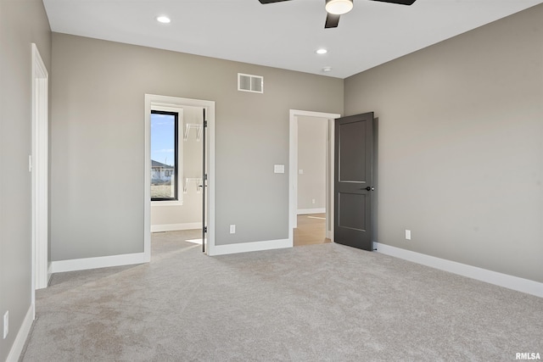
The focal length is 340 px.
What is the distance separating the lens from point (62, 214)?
3914mm

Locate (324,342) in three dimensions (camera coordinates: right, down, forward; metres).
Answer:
(0.36, 1.09, 2.28)

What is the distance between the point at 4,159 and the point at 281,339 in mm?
2008

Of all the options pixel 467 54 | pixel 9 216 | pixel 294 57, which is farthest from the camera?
pixel 294 57

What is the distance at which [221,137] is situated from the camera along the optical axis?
15.7ft

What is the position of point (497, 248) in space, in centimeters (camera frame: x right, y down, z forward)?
(237, 71, 353)

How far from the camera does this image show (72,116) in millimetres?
3945

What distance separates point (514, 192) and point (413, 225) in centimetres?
133

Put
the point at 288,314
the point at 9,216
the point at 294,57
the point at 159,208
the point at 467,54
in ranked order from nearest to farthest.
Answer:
the point at 9,216, the point at 288,314, the point at 467,54, the point at 294,57, the point at 159,208

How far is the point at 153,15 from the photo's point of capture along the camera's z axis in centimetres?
347

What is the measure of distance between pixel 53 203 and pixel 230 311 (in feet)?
8.39

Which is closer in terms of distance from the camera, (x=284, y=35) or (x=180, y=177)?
(x=284, y=35)

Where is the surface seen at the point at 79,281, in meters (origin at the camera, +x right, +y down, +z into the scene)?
(-2.01, 1.06, 3.54)

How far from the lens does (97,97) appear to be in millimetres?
4062

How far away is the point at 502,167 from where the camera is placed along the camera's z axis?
11.4 ft

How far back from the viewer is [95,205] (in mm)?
4059

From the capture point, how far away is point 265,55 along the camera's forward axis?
15.1ft

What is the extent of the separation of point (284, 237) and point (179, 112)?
11.3 ft

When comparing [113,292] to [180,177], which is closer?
[113,292]

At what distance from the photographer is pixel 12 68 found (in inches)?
80.4

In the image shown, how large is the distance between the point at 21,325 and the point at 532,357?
330 cm

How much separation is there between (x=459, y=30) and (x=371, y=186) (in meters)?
2.26

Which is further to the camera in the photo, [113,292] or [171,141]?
[171,141]
